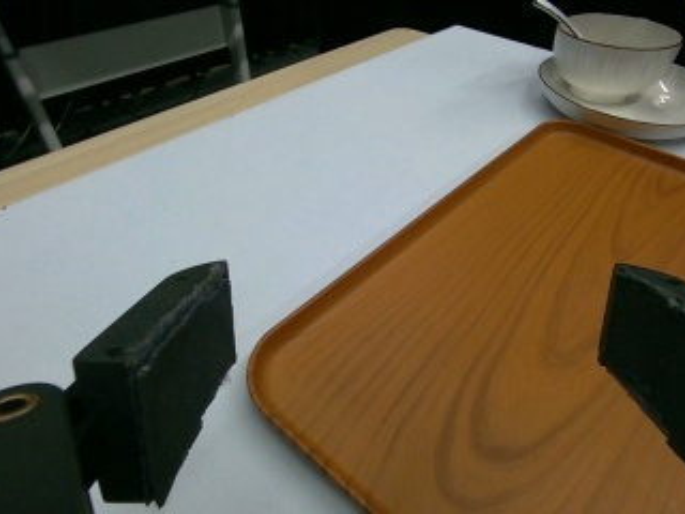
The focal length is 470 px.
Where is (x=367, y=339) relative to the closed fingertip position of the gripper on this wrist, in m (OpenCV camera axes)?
(-0.004, 0.037, 0.141)

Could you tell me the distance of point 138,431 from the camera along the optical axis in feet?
0.221

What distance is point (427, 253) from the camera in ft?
0.991

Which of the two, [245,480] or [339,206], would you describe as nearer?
[245,480]

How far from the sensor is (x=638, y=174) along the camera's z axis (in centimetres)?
36.8

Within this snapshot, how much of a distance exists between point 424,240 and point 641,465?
17.3 centimetres

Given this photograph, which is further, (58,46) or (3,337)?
(58,46)

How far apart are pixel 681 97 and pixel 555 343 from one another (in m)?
0.363

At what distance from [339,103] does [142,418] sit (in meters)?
0.442

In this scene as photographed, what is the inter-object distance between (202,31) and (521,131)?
5.228 feet

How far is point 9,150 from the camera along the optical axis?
1656 millimetres

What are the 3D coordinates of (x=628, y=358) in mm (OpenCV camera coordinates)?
(55, 19, 85)

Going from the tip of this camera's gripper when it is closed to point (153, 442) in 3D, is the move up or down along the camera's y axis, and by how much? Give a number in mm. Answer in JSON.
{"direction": "down", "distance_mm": 20}

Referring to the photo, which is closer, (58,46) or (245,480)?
(245,480)

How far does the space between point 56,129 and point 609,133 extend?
1943 mm

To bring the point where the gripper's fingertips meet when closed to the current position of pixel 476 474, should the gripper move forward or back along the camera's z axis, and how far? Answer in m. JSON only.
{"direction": "forward", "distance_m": 0.086}

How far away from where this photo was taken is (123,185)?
0.371 meters

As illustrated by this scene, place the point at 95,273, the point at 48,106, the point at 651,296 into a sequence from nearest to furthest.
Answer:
the point at 651,296 < the point at 95,273 < the point at 48,106

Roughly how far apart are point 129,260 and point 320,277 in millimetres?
124

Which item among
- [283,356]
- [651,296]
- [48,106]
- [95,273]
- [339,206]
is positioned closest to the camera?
[651,296]

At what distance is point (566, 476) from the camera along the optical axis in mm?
196

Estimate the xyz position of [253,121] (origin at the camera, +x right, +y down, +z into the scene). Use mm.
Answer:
(-83, -128, 445)

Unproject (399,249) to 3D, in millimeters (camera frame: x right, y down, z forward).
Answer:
(38, -5, 302)

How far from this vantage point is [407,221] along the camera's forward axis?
0.332 m

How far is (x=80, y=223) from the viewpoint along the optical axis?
33.6cm

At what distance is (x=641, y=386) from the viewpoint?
0.081m

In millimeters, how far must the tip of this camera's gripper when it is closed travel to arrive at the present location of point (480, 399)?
138
